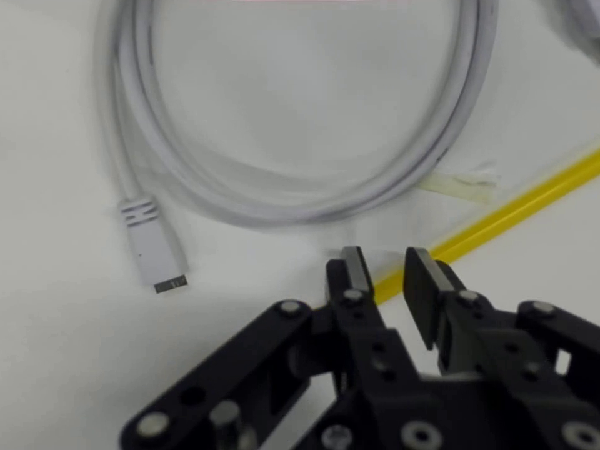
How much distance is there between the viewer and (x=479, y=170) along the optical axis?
163 mm

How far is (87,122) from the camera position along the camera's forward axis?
142 mm

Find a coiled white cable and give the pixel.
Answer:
[294,215]

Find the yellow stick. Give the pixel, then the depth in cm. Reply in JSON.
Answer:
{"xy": [545, 194], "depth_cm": 16.9}

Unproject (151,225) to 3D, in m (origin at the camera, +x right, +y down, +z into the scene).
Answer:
(-0.052, 0.000, 0.151)

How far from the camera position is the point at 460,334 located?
0.360 feet

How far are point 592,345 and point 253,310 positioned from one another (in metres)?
0.12

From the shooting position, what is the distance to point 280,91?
14.5 cm

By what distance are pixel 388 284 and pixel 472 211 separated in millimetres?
44

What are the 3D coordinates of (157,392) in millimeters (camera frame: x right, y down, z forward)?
(-62, 73, 187)

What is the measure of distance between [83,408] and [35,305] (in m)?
0.05

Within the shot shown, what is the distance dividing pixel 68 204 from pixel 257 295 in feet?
0.26

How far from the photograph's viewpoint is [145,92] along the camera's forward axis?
0.14 metres

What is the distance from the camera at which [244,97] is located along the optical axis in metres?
0.14

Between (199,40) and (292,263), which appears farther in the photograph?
(292,263)

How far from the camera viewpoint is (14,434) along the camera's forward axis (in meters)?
0.19

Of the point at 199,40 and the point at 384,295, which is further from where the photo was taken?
the point at 384,295

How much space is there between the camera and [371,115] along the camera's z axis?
0.15 meters

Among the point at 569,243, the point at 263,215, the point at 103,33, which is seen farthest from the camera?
the point at 569,243
